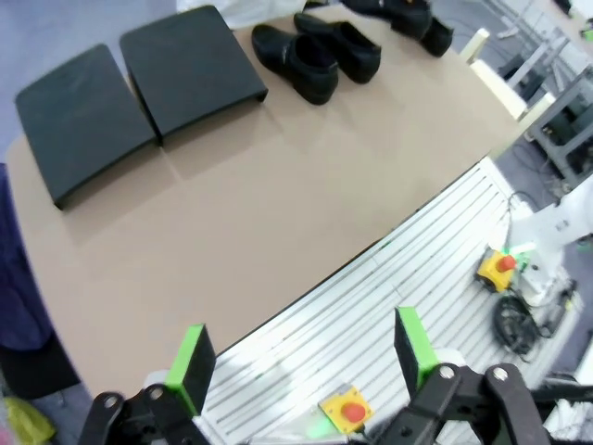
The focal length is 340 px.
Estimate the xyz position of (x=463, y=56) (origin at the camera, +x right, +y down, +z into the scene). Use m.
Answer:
(0.670, -0.697, 1.126)

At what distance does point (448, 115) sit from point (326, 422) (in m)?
0.75

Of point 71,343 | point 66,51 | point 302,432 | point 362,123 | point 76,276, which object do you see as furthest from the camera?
point 66,51

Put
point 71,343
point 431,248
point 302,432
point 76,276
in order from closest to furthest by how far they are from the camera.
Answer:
point 71,343 → point 76,276 → point 302,432 → point 431,248

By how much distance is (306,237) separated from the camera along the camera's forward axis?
57.3 cm

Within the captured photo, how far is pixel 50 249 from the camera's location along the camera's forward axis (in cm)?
47.9

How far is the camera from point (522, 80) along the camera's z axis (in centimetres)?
202.1

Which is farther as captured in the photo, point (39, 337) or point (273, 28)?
point (39, 337)

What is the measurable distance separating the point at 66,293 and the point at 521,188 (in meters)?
2.39

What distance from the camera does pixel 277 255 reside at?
1.816 feet

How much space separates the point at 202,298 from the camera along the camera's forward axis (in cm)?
50.8

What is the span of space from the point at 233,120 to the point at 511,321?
0.81m

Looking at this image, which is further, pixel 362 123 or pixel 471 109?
pixel 471 109

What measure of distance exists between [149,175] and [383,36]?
70.7cm

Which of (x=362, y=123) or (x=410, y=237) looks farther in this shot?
(x=410, y=237)

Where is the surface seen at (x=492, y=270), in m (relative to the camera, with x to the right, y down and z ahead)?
(0.466, 0.101, 0.713)

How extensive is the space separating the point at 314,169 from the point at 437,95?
420mm

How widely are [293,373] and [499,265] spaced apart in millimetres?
534

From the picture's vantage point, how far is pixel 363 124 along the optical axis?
0.68 m

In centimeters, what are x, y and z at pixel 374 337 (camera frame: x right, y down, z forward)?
(16.2, 23.2, 67.5)

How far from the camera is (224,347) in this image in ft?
1.60

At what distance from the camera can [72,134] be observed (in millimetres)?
466

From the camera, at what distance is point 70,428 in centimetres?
106.2
